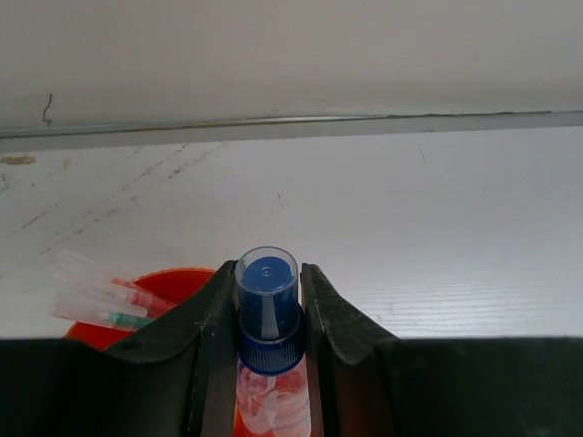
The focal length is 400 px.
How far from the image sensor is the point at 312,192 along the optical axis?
0.363 m

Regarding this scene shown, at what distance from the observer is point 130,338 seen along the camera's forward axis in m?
0.080

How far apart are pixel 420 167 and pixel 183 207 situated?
226mm

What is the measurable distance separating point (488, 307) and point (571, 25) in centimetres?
24.8

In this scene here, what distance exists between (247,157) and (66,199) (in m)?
0.164

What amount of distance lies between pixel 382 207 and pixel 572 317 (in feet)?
0.605

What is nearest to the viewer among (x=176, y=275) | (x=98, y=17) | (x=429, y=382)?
(x=429, y=382)

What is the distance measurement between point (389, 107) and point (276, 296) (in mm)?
352

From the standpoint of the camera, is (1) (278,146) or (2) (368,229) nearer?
(2) (368,229)

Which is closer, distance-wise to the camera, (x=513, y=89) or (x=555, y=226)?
(x=555, y=226)

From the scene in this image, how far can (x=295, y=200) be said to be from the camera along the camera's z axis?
1.177ft

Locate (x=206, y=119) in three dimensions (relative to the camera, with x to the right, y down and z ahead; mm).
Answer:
(-87, -102, 406)

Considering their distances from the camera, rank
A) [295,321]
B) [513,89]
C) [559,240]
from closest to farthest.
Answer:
[295,321], [559,240], [513,89]

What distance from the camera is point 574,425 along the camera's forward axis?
0.029m

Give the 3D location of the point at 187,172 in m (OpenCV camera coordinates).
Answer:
(-0.096, -0.042, 0.364)

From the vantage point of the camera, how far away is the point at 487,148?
397 mm

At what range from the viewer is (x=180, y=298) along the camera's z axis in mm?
234

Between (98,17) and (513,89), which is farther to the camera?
(513,89)

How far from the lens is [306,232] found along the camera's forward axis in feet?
1.137

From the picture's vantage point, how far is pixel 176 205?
34.9cm

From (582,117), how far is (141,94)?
1.517 ft

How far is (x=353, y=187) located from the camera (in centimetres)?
36.8

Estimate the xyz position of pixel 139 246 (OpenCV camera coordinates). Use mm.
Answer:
(-129, 24, 332)
